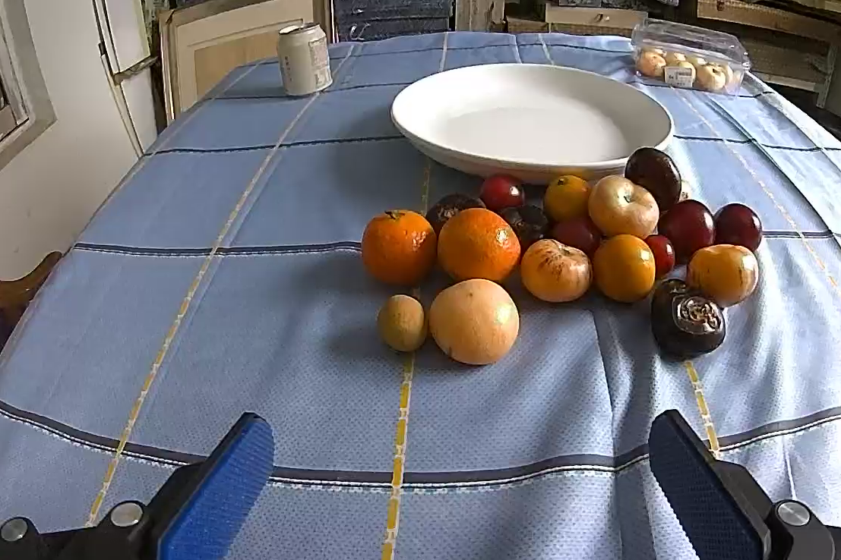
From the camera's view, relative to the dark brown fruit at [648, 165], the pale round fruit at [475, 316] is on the left.
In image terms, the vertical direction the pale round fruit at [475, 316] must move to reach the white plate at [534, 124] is up.
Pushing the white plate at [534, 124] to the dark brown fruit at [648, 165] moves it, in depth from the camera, closer
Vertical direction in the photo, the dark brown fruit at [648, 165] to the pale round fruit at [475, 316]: down.
